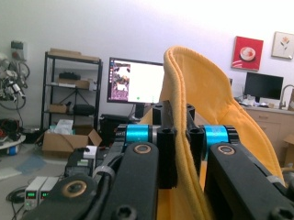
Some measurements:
How far away does pixel column 51, row 126 sit from the point where this was shot?
Options: 0.31 metres | 0.63 metres | 1.26 metres | 2.51 metres
2.51 metres
What's the distance from my viewpoint to pixel column 276, row 116?
Options: 2.78 metres | 5.94 metres
2.78 metres
Find the distance between pixel column 66, row 48 and the camera.
Options: 2.06 metres | 2.91 metres
2.91 metres
Depth estimate for pixel column 212, row 33, please.
Options: 3.14 metres | 5.81 metres
3.14 metres
